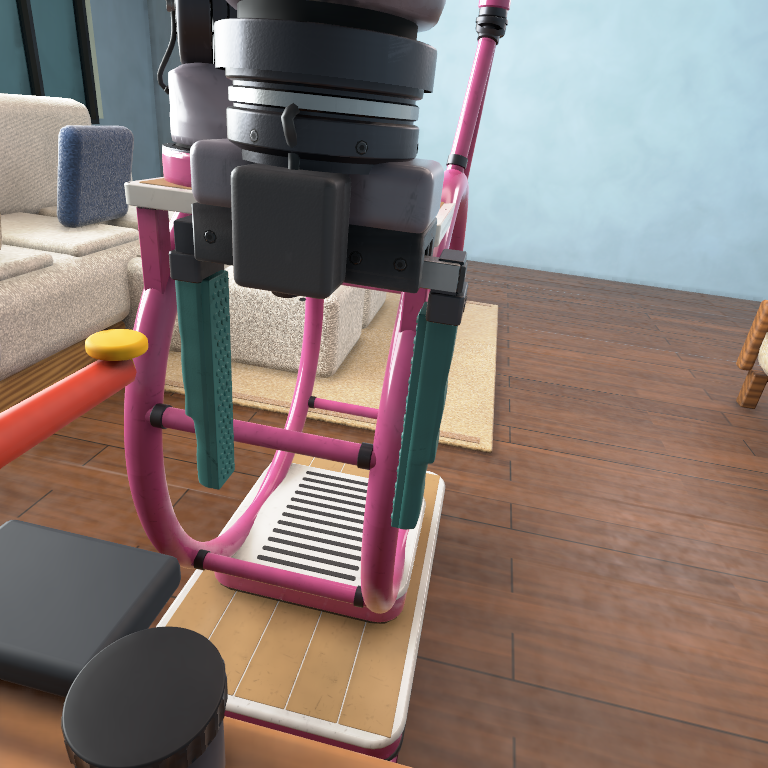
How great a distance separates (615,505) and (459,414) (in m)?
0.692

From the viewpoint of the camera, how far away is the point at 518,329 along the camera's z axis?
3373 millimetres

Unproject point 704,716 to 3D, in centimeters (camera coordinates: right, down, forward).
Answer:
(69.7, 72.3, 118.6)

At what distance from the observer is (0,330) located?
1.811m

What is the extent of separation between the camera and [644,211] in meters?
4.521

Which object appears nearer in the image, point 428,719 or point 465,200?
point 465,200

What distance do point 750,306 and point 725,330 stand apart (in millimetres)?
950

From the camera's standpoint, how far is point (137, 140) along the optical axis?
15.733 feet

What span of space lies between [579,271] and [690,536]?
3.506 m

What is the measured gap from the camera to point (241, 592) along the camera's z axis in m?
1.127

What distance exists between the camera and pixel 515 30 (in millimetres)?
4180

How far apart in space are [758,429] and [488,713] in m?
2.028

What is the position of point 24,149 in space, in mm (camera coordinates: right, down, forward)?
(-1698, -1108, 2577)

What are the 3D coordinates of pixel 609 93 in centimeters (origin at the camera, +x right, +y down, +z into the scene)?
(174.8, -225.1, 422.8)

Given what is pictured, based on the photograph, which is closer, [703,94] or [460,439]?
[460,439]

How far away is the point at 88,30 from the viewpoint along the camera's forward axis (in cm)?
365.4

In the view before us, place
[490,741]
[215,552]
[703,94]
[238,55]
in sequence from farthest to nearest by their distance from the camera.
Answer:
[703,94]
[490,741]
[215,552]
[238,55]

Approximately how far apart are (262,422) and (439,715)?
1.253 metres

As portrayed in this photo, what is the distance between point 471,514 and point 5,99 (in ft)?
8.928

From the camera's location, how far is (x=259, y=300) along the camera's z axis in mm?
2334

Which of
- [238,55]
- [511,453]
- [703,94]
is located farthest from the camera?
[703,94]

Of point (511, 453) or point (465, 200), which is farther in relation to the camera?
point (511, 453)

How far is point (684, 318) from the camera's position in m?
3.947
